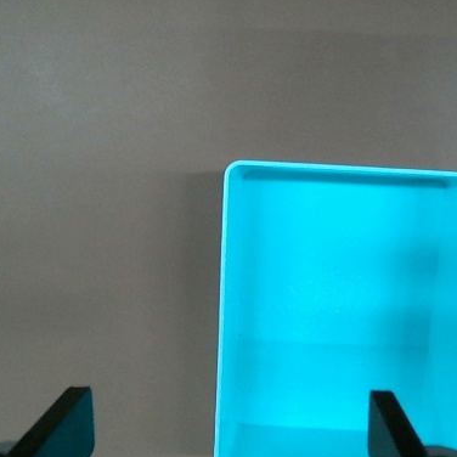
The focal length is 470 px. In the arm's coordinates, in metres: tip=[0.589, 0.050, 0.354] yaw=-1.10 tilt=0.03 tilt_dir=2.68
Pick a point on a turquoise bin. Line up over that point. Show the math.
Turquoise bin: at (349, 300)
Going straight down, the gripper lands at: (261, 240)
Error right in the picture ≈ 0.096 m
Error up in the picture ≈ -0.069 m
Picture right, in the arm's axes = (cos(yaw), sin(yaw)) = (cos(-1.10), sin(-1.10)) = (0.454, -0.891)
Picture up, in the arm's axes = (-sin(yaw), cos(yaw)) = (0.891, 0.454)
Move = error right × picture right + error up × picture up = 0.096 × (0.454, -0.891) + (-0.069) × (0.891, 0.454) = (-0.018, -0.117) m
Goal = tip + move = (0.589, 0.050) + (-0.018, -0.117) = (0.571, -0.067) m
Distance to move = √((-0.018)² + (-0.117)²) = 0.118 m
Lined up to begin with (within 0.02 m)? 0.118 ≥ 0.02, so no
